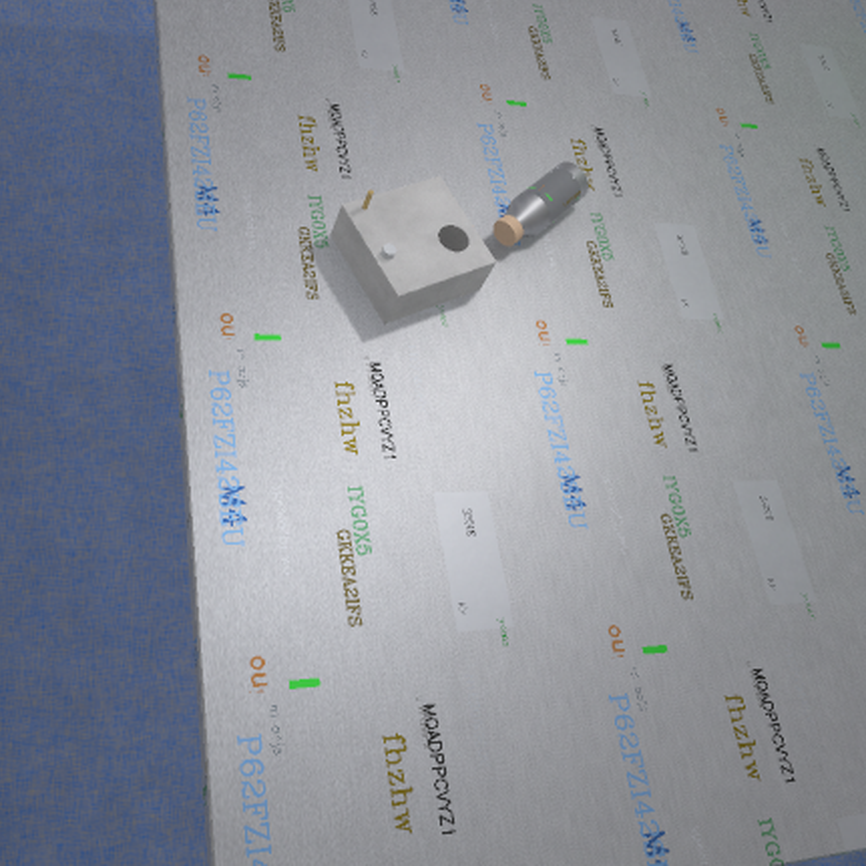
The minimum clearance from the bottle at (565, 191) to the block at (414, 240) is 4.5 cm.
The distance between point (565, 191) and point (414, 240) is 20.2 cm.
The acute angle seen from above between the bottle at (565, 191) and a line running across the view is 48 degrees.
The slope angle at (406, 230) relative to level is 0 degrees.
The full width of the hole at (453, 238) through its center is 3.2 cm.
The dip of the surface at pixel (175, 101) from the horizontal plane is 1 degree.
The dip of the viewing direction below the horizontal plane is 58 degrees.
